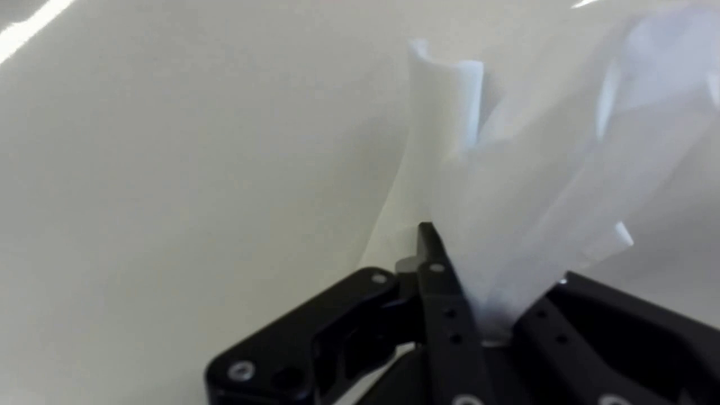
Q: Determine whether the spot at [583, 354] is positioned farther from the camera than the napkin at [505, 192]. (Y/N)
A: N.
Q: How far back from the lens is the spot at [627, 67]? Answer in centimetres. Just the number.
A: 12.4
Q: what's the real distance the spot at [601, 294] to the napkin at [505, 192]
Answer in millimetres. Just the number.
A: 39
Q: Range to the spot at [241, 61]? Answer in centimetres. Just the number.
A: 18.9
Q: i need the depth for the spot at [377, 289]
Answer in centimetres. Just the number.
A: 11.4
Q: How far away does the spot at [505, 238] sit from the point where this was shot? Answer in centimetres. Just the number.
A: 12.6
